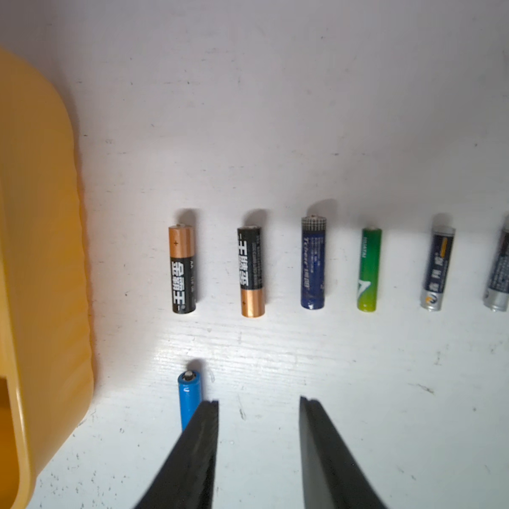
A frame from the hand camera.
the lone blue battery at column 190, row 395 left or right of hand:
left
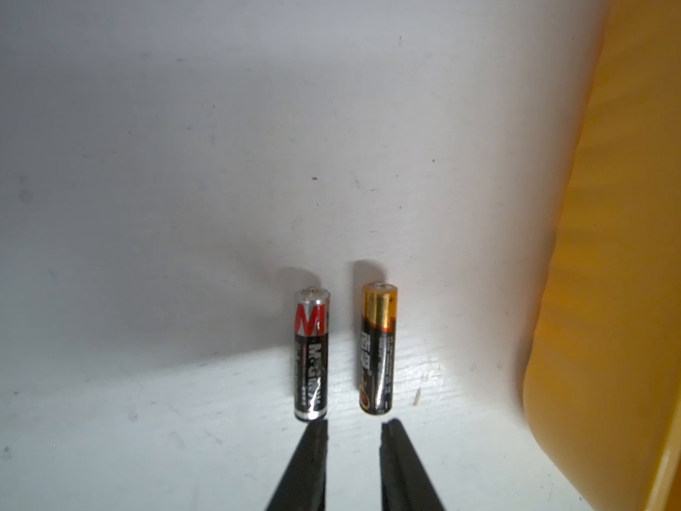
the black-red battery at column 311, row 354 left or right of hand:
left
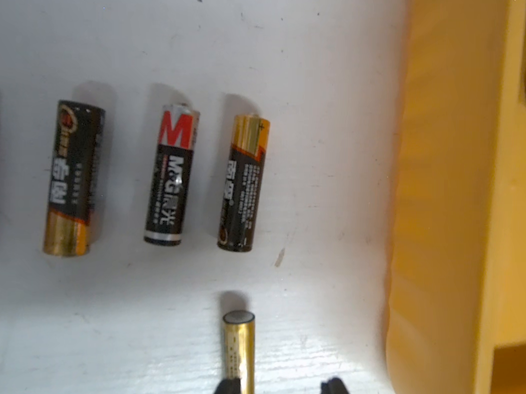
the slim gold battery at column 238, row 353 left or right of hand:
left
